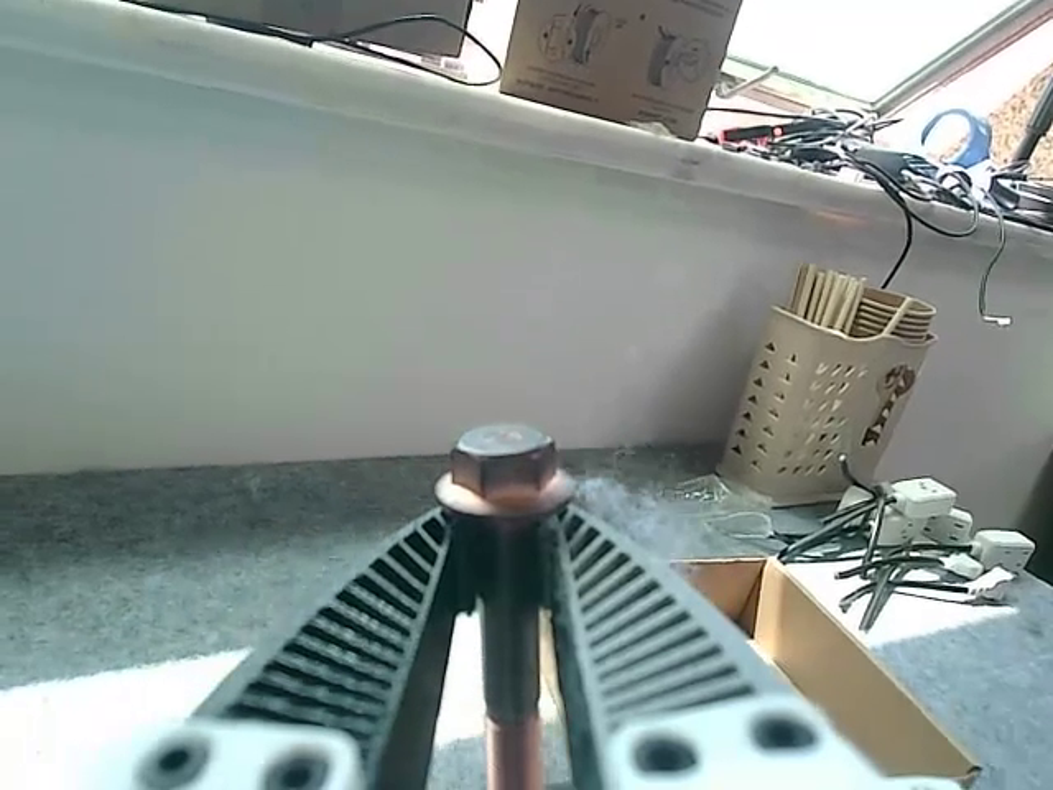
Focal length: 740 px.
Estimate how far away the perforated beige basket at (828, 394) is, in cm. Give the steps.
True size ≈ 15.3 cm
Edges: (790, 504), (848, 338)
Size in the image = sqrt((848 - 790)^2 + (504 - 338)^2) = 176 px
Depth = focal length * true size / size in the image = 740 * 15.3 / 176 = 64.3 cm
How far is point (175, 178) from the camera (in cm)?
41.3
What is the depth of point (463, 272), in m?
0.524
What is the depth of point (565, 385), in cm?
61.7
